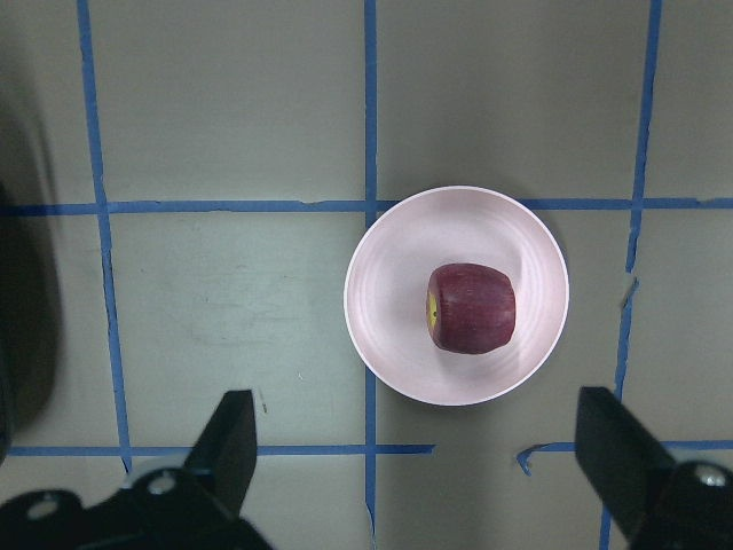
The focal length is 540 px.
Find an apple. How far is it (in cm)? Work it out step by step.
Pixel: (470, 304)
Edges: (470, 264), (470, 353)
Apparent size = 353 - 264 = 89 px
Actual size ~ 7.2 cm
Distance = focal length * actual size / apparent size = 540 * 7.2 / 89 = 43.7 cm
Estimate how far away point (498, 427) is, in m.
0.523
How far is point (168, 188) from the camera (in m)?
0.474
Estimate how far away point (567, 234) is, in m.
0.486
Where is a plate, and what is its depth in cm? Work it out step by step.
Pixel: (456, 224)
Edges: (344, 295), (568, 295)
Apparent size = 568 - 344 = 224 px
Actual size ~ 19.7 cm
Distance = focal length * actual size / apparent size = 540 * 19.7 / 224 = 47.5 cm
